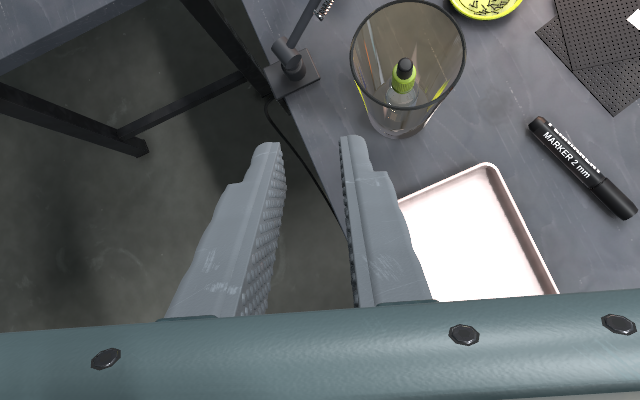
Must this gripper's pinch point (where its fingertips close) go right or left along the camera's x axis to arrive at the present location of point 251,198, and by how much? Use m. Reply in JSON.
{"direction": "left", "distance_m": 0.019}

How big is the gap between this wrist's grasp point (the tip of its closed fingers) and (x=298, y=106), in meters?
0.253

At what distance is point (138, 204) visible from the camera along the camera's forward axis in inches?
49.84

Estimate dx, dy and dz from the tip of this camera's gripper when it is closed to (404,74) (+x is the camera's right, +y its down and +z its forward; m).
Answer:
(0.065, -0.074, 0.116)

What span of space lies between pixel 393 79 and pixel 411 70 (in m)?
0.019

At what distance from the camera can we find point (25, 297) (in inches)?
50.78

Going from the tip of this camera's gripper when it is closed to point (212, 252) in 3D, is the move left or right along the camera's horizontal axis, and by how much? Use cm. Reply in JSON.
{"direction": "left", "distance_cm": 2.6}

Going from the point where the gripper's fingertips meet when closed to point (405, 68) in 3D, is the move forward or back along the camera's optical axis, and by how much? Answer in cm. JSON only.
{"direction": "forward", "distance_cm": 11.1}

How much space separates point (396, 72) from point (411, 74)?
1.1 cm

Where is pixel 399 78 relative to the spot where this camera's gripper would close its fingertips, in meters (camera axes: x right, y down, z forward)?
(0.063, -0.074, 0.127)

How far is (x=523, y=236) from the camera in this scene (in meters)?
0.403

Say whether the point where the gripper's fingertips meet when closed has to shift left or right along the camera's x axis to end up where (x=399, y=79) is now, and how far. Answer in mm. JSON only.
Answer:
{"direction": "right", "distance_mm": 63}

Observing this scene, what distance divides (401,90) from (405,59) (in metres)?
0.034

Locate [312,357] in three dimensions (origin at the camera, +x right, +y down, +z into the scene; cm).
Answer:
(-0.1, 2.5, 7.0)

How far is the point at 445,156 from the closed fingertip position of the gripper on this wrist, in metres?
0.251

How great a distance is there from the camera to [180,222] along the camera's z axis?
124.5cm

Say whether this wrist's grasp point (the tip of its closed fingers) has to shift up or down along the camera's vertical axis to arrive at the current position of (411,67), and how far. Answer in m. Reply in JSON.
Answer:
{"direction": "up", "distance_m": 0.078}

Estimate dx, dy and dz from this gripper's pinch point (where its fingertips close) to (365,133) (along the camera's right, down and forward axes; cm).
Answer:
(4.8, -4.8, 23.0)

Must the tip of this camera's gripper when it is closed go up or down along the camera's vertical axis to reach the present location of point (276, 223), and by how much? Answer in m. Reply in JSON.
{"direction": "down", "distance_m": 0.026}

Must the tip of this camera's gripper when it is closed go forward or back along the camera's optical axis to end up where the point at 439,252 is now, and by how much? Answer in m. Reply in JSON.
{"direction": "forward", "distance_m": 0.208}
